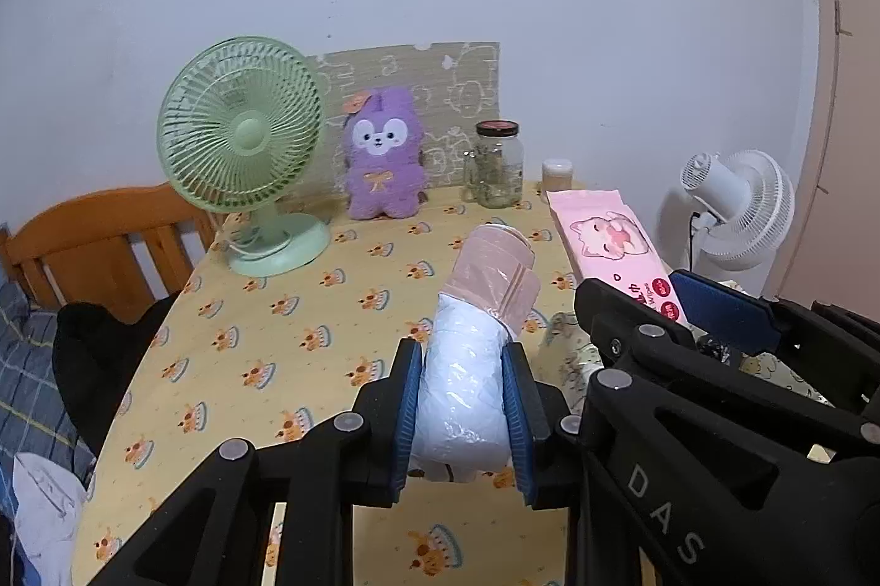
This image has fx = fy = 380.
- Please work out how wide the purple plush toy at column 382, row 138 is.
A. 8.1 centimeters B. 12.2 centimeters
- B. 12.2 centimeters
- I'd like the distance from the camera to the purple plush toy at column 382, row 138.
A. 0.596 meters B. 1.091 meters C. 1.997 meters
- A. 0.596 meters
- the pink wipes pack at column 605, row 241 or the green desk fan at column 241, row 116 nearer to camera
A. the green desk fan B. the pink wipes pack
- B. the pink wipes pack
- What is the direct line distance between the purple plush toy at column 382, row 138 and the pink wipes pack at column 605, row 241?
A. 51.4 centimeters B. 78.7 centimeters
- A. 51.4 centimeters
